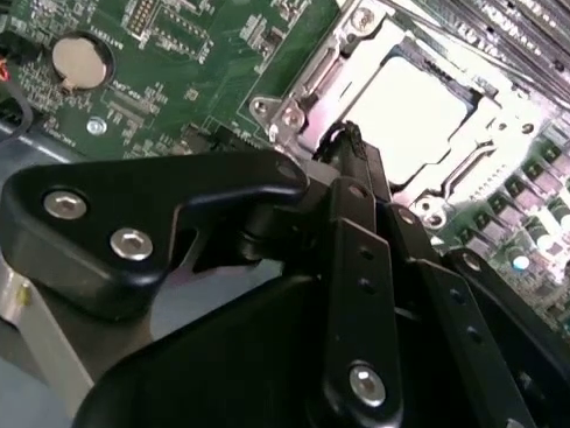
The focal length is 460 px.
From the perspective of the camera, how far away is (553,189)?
197 mm

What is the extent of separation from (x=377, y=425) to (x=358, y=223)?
2.11 inches

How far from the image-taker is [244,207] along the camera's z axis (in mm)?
107

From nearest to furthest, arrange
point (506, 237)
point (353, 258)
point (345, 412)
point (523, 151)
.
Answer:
1. point (345, 412)
2. point (353, 258)
3. point (523, 151)
4. point (506, 237)

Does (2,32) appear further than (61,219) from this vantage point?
Yes

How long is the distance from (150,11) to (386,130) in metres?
0.100

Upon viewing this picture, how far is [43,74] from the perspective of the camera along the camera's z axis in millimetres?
188

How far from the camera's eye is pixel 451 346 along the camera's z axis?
3.14 inches

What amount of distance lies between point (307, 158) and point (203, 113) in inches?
1.84

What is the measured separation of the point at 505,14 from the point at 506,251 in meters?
0.113

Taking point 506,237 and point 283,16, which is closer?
point 283,16

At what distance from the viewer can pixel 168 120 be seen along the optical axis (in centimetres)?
19.5

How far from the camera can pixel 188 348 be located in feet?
0.225

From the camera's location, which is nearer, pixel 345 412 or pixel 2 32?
pixel 345 412

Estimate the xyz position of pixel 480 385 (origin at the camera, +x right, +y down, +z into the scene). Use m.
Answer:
(0.031, 0.027, 0.073)

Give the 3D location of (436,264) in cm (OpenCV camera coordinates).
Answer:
(3.7, 1.2, 11.0)

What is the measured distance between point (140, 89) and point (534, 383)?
16.9 cm

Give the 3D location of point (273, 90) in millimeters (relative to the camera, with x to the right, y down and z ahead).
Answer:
(-5, -50, 184)

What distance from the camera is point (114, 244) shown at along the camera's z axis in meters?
0.075

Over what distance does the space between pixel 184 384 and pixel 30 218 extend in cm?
3.5

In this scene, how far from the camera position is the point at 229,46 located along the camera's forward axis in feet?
0.577

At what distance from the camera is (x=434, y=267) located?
0.101 meters

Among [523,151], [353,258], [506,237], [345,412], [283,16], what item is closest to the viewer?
[345,412]
